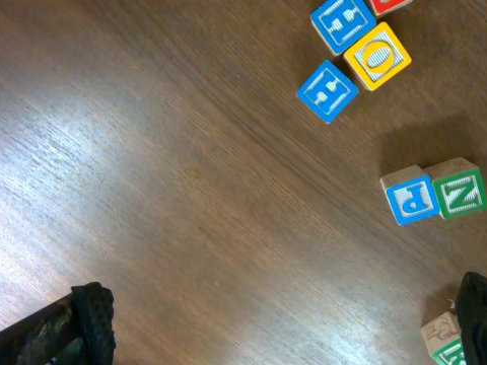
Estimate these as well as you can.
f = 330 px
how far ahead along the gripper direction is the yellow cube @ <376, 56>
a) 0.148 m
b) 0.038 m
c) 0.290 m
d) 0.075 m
a) 0.148 m

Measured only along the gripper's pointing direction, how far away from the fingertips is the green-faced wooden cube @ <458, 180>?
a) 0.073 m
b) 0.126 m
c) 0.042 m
b) 0.126 m

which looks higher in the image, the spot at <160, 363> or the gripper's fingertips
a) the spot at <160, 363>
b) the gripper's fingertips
b) the gripper's fingertips

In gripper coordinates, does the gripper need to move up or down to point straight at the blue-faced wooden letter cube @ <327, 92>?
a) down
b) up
b) up

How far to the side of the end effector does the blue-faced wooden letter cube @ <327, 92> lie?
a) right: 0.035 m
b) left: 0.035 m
a) right: 0.035 m

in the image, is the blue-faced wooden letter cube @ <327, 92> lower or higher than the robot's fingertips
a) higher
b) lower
a) higher

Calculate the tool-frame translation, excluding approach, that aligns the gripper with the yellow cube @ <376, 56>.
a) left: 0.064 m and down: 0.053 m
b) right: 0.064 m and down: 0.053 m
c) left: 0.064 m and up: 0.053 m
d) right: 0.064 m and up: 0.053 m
d) right: 0.064 m and up: 0.053 m

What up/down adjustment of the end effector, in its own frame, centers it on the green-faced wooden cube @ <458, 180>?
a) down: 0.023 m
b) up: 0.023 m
a) down: 0.023 m

